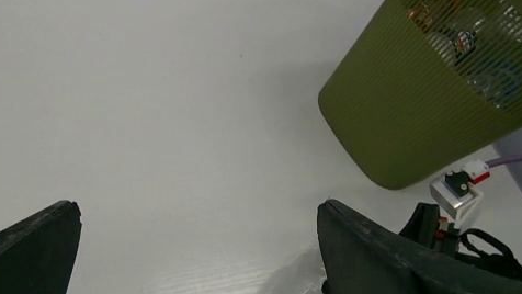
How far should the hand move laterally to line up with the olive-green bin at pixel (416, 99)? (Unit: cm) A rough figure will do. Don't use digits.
Twenty-four centimetres to the right
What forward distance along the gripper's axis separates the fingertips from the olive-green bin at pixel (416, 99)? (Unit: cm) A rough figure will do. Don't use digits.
Twenty-nine centimetres
